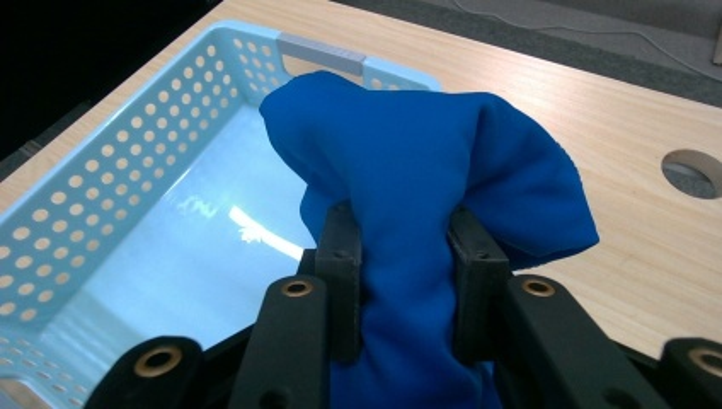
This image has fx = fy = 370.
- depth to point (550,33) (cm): 139.0
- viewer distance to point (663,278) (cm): 25.7
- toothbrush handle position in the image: No toothbrush handle visible.
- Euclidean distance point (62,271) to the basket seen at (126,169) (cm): 8.6
